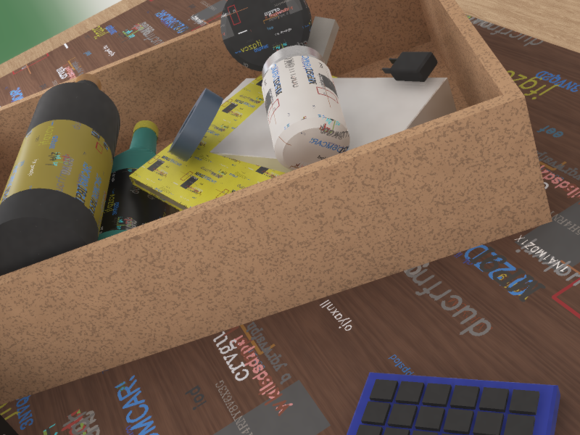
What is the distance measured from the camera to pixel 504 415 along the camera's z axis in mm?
484

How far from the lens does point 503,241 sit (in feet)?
2.06

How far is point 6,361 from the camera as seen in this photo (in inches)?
26.36

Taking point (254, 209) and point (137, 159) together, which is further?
point (137, 159)

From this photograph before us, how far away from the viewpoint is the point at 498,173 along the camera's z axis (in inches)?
23.41

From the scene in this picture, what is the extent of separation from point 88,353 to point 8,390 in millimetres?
86

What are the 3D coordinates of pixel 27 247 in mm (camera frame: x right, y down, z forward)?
(-214, 25, 631)

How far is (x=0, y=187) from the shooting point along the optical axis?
99.9 centimetres

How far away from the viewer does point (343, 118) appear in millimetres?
644

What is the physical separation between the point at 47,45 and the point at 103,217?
4490 millimetres

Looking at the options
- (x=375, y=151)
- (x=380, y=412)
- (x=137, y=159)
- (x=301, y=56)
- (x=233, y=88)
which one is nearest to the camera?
(x=380, y=412)

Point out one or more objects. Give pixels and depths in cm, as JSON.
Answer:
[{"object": "charger", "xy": [412, 66], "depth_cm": 71.0}, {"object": "jar", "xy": [302, 107], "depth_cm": 62.9}]

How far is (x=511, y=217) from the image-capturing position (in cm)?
61.9

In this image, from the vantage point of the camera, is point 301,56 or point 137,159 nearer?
point 301,56

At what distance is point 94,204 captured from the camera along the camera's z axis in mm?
677

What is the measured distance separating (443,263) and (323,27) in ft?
0.97

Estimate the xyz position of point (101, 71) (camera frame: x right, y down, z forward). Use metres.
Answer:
(-0.227, -0.177, 0.936)

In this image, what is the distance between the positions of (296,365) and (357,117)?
0.24 metres
